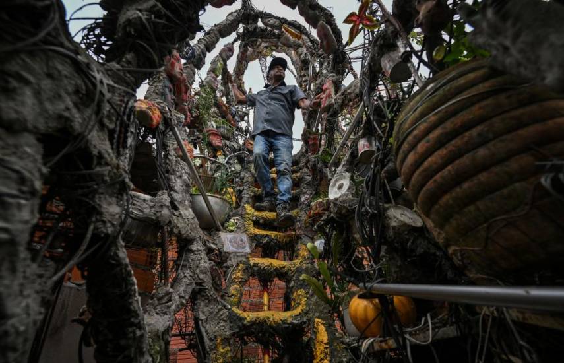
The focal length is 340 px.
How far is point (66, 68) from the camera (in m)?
1.083
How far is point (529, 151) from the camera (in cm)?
91.5
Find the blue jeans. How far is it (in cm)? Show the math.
Pixel: (280, 163)
Edge pixels: (269, 131), (278, 204)
Size in pixels = √((278 - 269)² + (204 - 131)²) = 74 px
Real size ≈ 77.7 cm
Distance = focal length × real size / size in pixels = 340 × 77.7 / 74 = 357.0 cm
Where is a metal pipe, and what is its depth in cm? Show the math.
Pixel: (195, 177)
Edge pixels: (171, 123), (220, 230)
Size in pixels = √((220 - 171)² + (230 - 123)²) = 118 px
Real size ≈ 86.2 cm
Distance = focal length × real size / size in pixels = 340 × 86.2 / 118 = 248.4 cm
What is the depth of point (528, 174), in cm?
91.2
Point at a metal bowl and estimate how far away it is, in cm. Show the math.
Pixel: (205, 214)
Edge pixels: (192, 207), (228, 212)
Size in pixels = √((228 - 192)² + (212 - 207)²) = 36 px
Real size ≈ 30.3 cm
Distance = focal length × real size / size in pixels = 340 × 30.3 / 36 = 286.2 cm
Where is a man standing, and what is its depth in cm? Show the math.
Pixel: (274, 136)
Edge pixels: (273, 59), (278, 225)
Size in pixels = √((278 - 273)² + (225 - 59)²) = 166 px
Real size ≈ 178.8 cm
Distance = focal length × real size / size in pixels = 340 × 178.8 / 166 = 366.2 cm
